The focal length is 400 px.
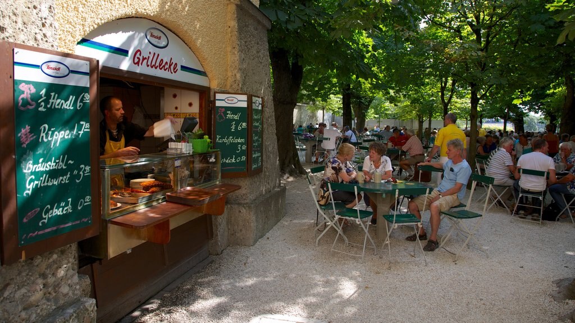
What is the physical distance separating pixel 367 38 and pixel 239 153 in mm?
7559

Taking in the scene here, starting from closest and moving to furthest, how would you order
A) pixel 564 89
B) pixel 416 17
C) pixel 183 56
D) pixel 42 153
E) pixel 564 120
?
pixel 42 153, pixel 183 56, pixel 416 17, pixel 564 120, pixel 564 89

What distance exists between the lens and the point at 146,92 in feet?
18.8

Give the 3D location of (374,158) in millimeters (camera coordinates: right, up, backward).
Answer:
(1292, 46, -5914)

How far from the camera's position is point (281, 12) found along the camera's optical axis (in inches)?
259

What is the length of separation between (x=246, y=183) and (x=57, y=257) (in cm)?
302

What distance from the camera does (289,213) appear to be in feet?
23.7

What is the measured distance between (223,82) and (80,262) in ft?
9.81

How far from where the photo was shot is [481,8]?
845 centimetres

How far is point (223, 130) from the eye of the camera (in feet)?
17.0

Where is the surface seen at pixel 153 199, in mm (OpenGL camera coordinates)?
(-1251, -359, -3732)

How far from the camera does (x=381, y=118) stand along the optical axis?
46281mm

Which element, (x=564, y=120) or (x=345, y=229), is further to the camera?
(x=564, y=120)

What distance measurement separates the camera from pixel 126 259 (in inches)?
140

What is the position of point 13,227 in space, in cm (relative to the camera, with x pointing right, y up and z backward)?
(-155, -38, -225)

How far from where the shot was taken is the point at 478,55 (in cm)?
787

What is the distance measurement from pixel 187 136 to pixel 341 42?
4.77 m

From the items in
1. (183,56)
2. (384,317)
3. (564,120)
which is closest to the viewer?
(384,317)

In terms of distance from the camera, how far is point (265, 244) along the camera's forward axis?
5.59 meters

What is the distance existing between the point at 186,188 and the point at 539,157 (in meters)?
5.90

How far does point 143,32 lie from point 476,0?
7.82 metres

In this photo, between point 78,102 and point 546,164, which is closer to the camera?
point 78,102
